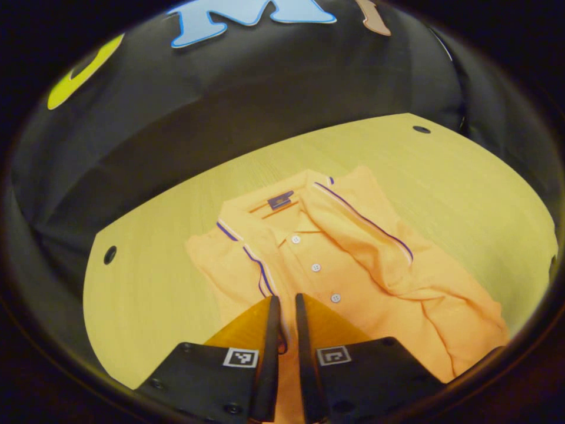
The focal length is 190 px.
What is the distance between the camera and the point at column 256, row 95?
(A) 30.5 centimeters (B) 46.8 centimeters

A

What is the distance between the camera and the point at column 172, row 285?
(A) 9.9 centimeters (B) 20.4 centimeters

B

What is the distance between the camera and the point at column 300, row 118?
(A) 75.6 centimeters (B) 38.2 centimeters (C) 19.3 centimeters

B

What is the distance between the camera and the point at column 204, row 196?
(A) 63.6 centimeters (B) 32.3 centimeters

B

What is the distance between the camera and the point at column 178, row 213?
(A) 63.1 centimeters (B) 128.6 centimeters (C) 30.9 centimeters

C

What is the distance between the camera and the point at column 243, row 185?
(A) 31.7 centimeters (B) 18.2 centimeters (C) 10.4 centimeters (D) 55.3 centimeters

A

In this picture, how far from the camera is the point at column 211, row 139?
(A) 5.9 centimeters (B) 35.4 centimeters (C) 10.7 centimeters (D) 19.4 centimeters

B

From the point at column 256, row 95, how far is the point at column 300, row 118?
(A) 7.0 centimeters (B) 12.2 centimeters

B

